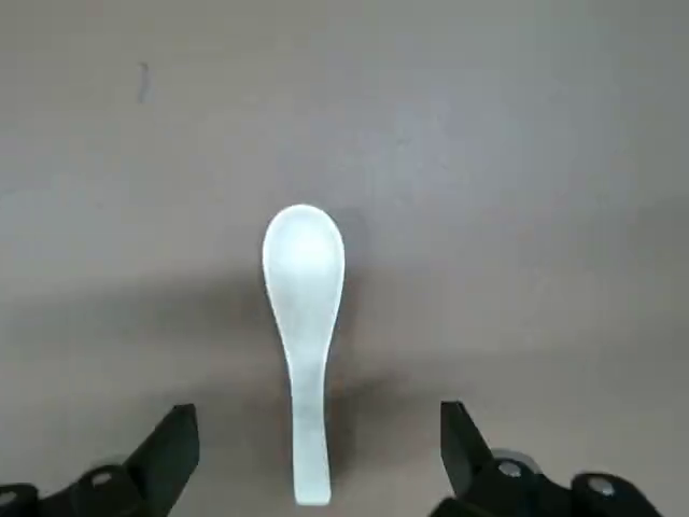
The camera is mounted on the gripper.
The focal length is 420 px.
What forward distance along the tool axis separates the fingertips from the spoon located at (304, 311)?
3.5 cm
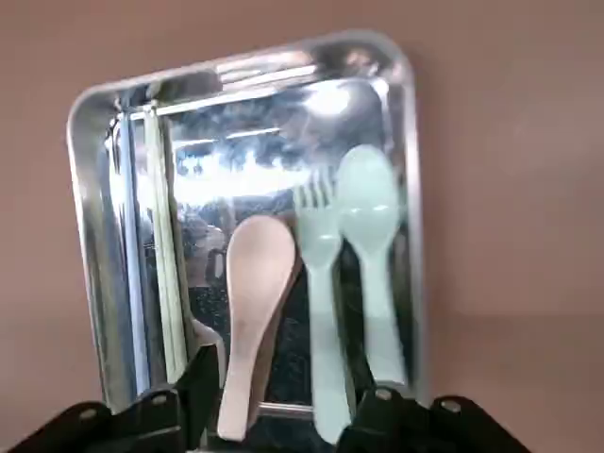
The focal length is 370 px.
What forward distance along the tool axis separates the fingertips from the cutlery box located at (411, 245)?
4.0 cm
